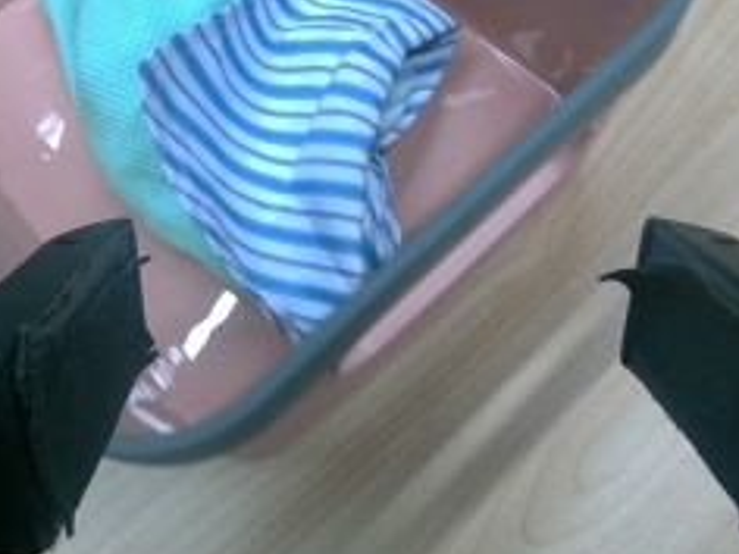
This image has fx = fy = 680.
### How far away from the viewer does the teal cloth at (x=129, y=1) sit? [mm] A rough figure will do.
226 mm

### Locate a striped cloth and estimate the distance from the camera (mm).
(x=302, y=161), 203 mm

